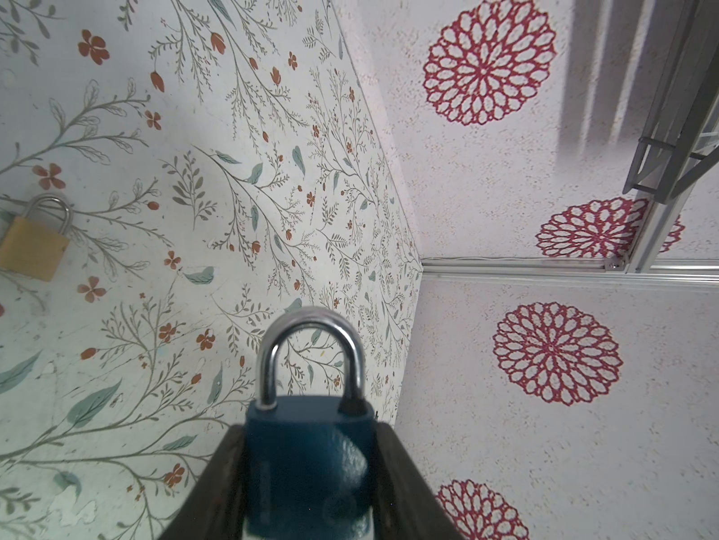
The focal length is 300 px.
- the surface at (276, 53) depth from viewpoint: 12.0 inches.
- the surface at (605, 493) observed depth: 22.6 inches.
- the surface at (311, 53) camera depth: 14.2 inches.
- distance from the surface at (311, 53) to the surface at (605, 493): 30.5 inches.
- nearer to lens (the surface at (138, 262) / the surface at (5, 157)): The surface at (5, 157).
